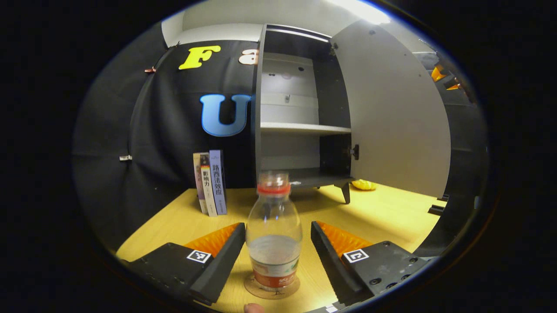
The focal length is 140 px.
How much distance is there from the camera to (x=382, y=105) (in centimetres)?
31.7

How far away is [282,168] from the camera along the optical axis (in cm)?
69.6

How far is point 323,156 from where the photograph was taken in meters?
0.70

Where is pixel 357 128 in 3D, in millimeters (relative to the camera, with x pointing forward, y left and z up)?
(447, -295, 124)

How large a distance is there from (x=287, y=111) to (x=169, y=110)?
29.19 inches

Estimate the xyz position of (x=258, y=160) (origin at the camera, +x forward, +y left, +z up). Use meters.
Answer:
(0.379, 0.053, -0.009)

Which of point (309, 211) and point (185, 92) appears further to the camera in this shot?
point (185, 92)

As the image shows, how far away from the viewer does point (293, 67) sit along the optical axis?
0.69 m

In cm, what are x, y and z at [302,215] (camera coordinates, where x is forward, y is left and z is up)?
(45.9, -8.8, -23.7)

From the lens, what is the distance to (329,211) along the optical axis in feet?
1.58

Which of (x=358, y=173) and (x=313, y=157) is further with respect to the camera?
(x=313, y=157)

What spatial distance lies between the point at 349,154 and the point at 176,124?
936 mm

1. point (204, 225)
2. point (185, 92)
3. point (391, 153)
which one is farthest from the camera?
point (185, 92)

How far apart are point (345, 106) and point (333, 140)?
190 millimetres

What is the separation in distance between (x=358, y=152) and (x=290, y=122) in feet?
1.30

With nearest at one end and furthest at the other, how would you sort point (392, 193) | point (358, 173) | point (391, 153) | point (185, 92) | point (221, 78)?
1. point (391, 153)
2. point (358, 173)
3. point (392, 193)
4. point (185, 92)
5. point (221, 78)

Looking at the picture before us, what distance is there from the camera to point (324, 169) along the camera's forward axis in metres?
0.68

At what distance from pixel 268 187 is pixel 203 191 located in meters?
0.41

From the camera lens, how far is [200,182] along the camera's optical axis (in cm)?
42.2

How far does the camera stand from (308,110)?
729mm

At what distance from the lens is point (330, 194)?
66.3 cm

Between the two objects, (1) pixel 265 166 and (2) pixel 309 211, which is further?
(1) pixel 265 166

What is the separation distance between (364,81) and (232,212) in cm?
74.6
